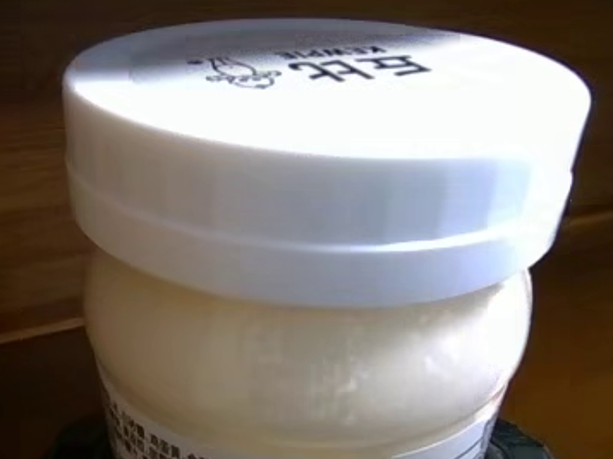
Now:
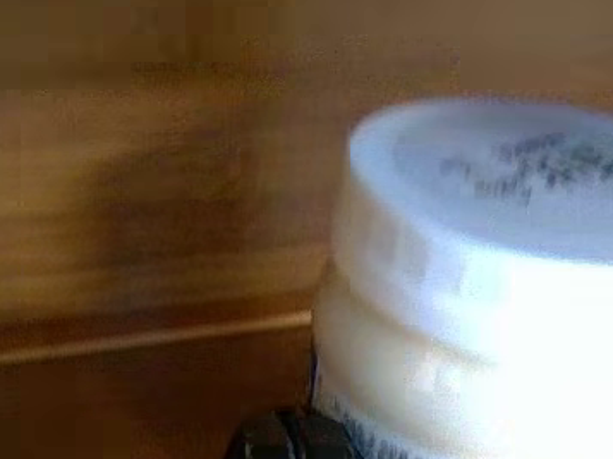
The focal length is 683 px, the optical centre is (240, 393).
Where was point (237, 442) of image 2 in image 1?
on the gripper
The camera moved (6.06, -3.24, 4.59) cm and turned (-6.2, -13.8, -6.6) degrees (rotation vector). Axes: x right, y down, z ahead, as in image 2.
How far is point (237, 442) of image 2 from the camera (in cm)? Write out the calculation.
In image 1: it moves with the camera, so can't triangulate
Depth by eye ≈ 8.7 cm
